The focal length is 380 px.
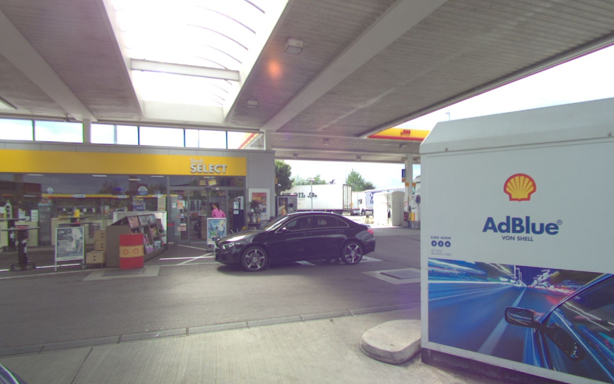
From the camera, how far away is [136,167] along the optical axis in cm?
1564

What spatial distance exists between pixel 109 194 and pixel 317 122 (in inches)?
530

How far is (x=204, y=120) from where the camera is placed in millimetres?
16000

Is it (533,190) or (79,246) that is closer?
(533,190)

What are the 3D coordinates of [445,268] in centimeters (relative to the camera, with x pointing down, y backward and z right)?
(188, -943, 351)

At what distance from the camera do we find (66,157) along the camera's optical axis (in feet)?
48.9

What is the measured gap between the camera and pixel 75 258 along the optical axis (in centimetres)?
1027

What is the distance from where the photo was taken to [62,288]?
25.3 feet

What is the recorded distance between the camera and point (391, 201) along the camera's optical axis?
26.9 m

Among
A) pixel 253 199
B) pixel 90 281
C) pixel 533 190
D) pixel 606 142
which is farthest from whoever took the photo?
pixel 253 199

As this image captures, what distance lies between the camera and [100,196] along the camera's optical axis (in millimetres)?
22614

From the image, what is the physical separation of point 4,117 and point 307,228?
486 inches

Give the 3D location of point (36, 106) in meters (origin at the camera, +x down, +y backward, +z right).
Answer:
(-2.84, -13.60, -9.29)

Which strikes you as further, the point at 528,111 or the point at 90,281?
the point at 90,281

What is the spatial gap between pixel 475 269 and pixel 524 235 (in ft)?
21.1

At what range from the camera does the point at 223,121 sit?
15846 mm

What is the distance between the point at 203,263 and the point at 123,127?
8.08 m

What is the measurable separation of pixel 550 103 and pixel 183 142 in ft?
50.6

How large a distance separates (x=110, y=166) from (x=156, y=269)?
7230 millimetres

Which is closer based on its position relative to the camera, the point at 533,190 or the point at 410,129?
the point at 533,190

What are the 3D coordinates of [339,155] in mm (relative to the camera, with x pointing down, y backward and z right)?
(-2493, -26654, 2336)

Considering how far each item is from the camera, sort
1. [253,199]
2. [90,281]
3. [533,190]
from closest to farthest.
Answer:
1. [533,190]
2. [90,281]
3. [253,199]

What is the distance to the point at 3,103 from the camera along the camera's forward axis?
42.6 feet
